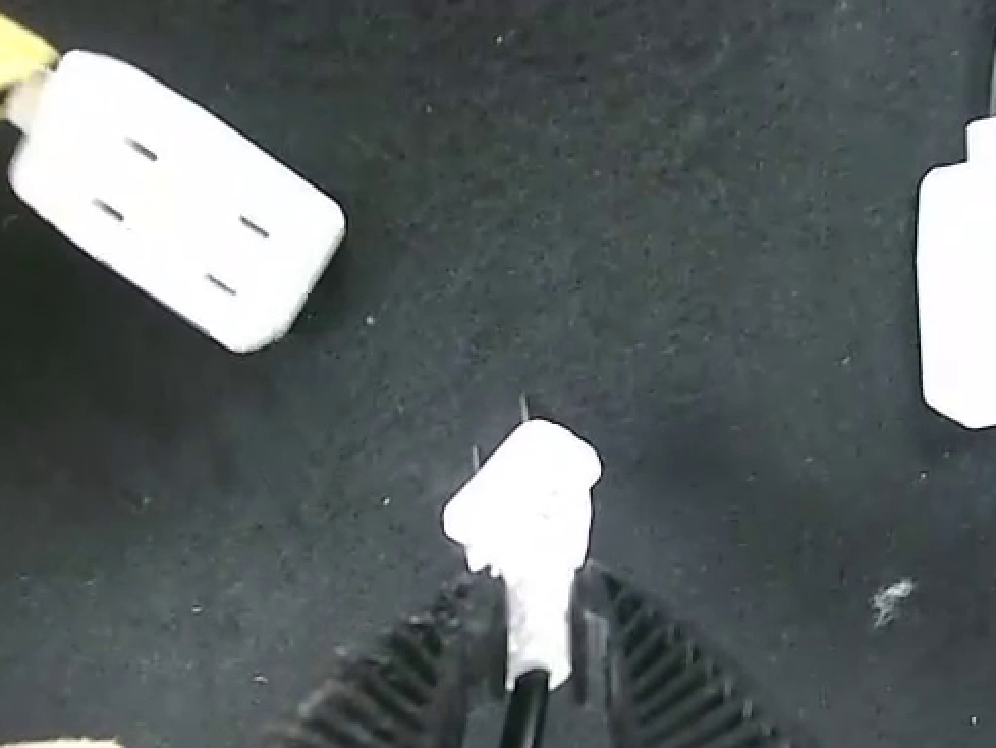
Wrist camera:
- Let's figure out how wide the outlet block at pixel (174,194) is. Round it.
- 0.03 m.
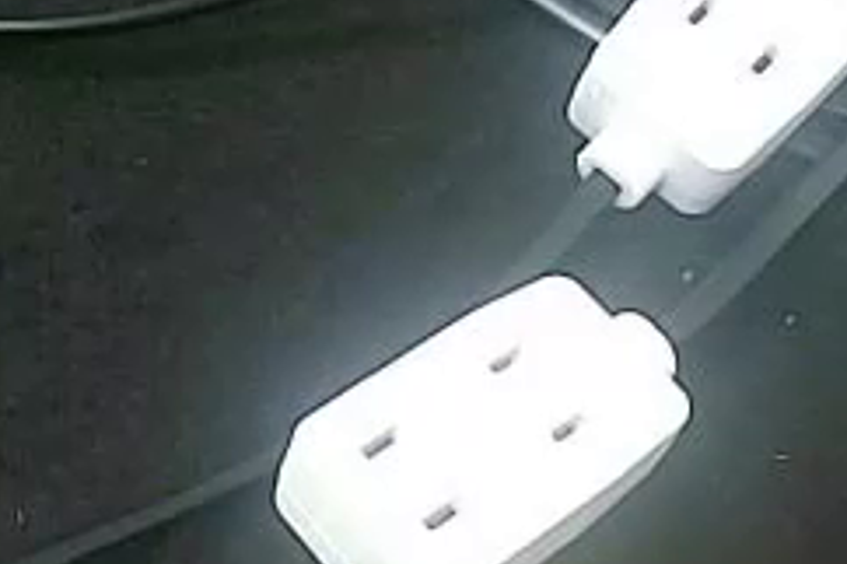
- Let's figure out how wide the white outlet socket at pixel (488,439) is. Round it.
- 0.03 m.
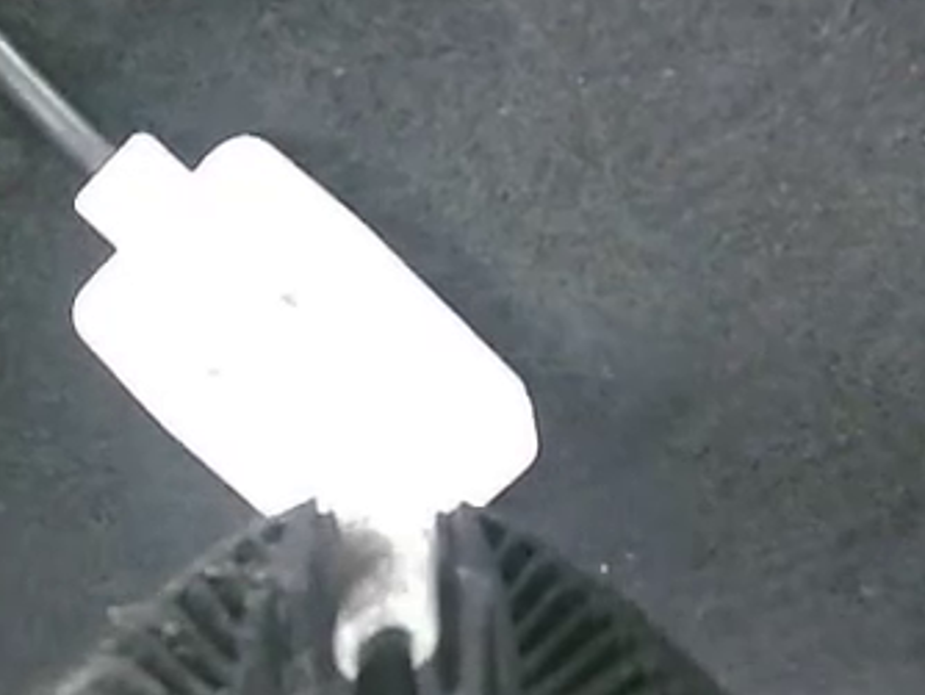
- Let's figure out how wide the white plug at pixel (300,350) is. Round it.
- 0.03 m.
